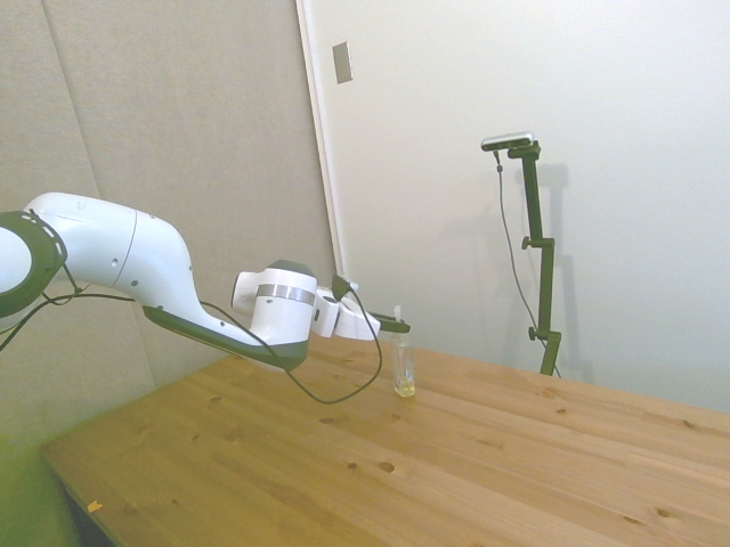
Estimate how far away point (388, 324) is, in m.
0.893
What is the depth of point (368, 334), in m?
0.800
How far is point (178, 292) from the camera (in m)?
0.568
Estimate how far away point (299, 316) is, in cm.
71.8
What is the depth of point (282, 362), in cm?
69.7
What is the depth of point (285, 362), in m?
0.699
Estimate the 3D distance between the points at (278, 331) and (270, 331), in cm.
1.2
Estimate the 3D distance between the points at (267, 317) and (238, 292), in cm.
10.4
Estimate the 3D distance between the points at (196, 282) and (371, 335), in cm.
33.3
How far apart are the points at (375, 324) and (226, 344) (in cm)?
27.2
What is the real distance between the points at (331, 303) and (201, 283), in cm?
26.3
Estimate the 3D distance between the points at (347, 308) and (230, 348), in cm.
27.9
